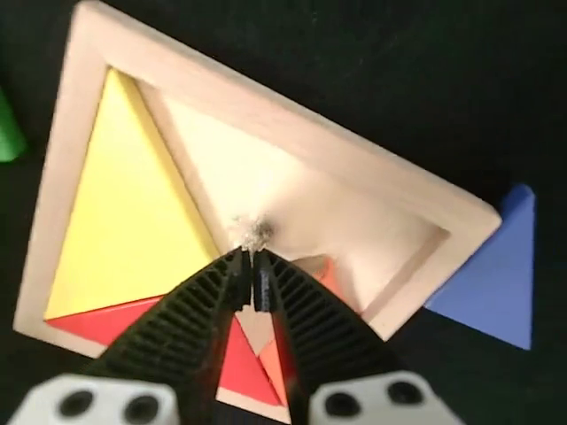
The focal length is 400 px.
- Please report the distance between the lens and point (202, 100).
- approximately 0.104 meters
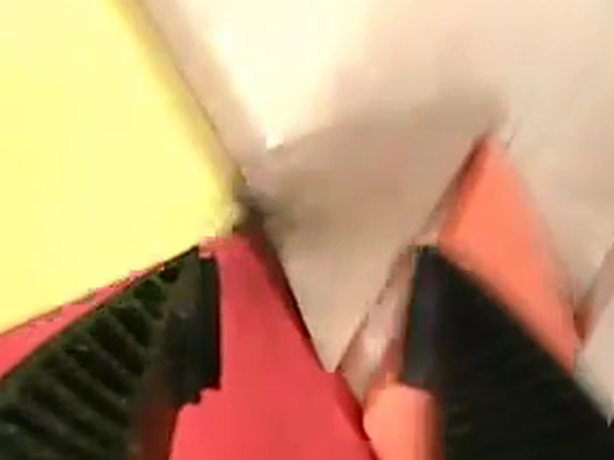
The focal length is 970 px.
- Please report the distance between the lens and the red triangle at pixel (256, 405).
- approximately 0.160 meters
